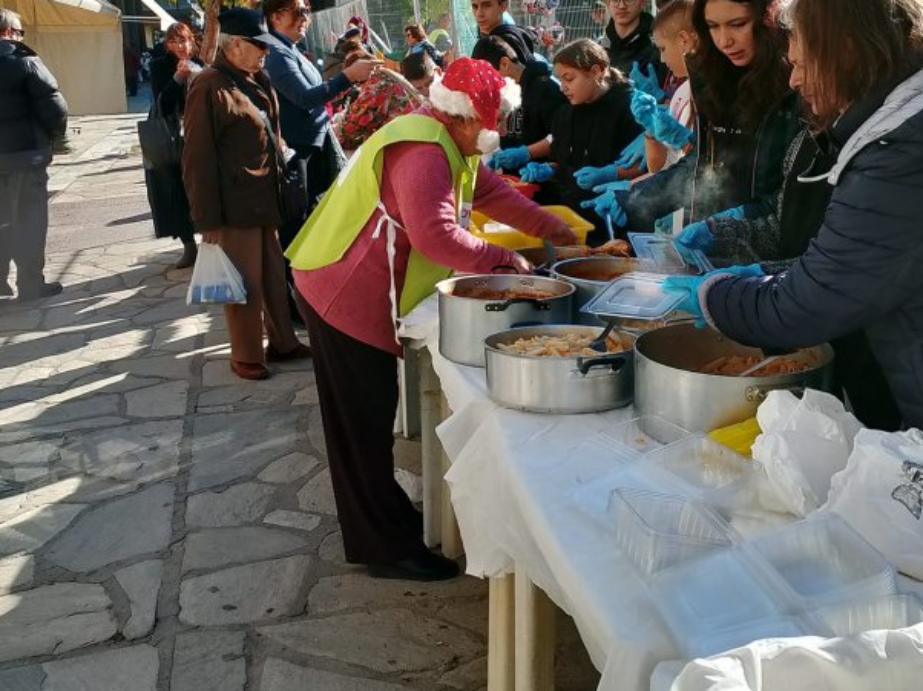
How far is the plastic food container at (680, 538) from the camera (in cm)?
182.2
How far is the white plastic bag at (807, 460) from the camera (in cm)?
189.6
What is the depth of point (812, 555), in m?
1.71
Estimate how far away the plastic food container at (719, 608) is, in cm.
163.4
